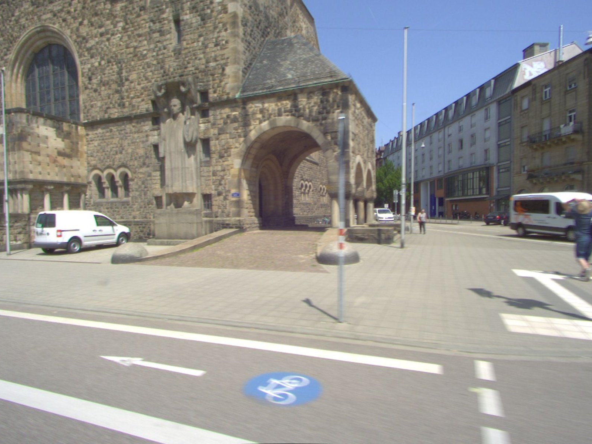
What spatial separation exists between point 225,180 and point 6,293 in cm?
1105

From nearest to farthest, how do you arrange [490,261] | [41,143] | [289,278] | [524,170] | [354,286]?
[354,286], [289,278], [490,261], [41,143], [524,170]

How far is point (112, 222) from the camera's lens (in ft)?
57.1

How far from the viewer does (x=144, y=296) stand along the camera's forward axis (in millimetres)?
7307

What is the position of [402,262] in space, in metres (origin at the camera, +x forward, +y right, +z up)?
(10.91, 3.15, -1.15)

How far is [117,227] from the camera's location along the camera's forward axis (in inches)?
698

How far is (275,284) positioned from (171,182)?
41.1 ft

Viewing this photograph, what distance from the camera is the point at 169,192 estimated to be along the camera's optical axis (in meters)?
18.7

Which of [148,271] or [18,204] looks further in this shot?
[18,204]

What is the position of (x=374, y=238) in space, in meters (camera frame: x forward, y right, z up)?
(15.24, 3.26, -0.65)

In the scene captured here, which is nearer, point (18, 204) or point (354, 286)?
point (354, 286)

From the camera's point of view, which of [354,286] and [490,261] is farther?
[490,261]

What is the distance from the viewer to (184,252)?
1363cm

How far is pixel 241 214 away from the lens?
58.2ft

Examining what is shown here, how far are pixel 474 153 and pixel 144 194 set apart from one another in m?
50.5

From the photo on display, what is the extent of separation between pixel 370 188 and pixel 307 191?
1139 centimetres

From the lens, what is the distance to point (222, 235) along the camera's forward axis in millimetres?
16146

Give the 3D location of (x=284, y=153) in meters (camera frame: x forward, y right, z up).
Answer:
(21.34, -0.69, 3.87)

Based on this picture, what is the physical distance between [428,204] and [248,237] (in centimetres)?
6221

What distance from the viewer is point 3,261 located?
12962 millimetres

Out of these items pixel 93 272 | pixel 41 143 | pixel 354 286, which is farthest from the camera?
pixel 41 143

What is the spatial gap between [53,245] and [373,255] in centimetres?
1309

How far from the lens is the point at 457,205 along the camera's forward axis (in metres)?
60.9
